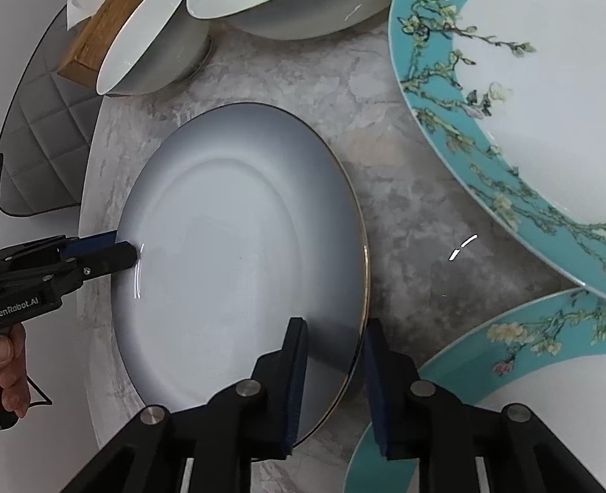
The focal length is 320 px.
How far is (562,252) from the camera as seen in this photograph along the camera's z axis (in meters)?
0.075

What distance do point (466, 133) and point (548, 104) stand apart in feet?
0.163

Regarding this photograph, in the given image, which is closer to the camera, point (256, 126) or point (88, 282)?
point (256, 126)

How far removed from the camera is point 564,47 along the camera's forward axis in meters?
0.094

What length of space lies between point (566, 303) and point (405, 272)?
0.067 m

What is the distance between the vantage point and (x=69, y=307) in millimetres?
639

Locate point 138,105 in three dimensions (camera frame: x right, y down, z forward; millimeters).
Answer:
(-165, -138, 266)

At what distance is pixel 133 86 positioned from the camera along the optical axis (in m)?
0.194

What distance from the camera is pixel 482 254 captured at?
112 millimetres

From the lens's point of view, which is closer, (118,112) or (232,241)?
(232,241)

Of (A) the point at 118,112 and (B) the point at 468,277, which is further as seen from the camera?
(A) the point at 118,112

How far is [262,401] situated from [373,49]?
6.63 inches

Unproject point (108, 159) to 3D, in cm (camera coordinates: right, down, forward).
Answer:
(-20.5, -9.1, 28.3)

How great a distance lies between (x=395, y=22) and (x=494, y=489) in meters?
0.168

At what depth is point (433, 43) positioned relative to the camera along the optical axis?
0.117 m

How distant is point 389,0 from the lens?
0.132m

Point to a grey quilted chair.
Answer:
(44, 136)

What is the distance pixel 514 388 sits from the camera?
0.322 ft
